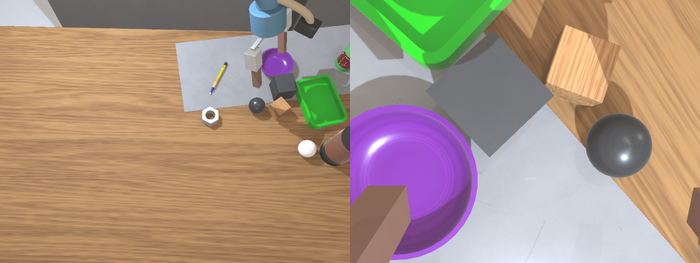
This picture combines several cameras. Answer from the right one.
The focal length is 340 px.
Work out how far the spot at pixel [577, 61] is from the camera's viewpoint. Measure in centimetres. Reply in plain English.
From where the picture was taken, the spot at pixel [577, 61] is about 19.4 cm away.
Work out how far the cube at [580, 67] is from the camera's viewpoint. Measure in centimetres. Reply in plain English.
From where the picture was taken, the cube at [580, 67] is about 19.4 cm away.
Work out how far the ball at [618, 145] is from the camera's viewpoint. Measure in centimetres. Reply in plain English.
From where the picture was taken, the ball at [618, 145] is about 19.1 cm away.
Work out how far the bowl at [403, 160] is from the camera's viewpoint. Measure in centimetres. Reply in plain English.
From where the picture was taken, the bowl at [403, 160] is about 21.2 cm away.
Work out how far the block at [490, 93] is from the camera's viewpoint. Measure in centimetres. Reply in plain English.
From where the picture was taken, the block at [490, 93] is about 17.6 cm away.
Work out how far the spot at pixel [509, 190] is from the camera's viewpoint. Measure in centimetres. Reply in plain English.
From where the picture was taken, the spot at pixel [509, 190] is about 22.2 cm away.
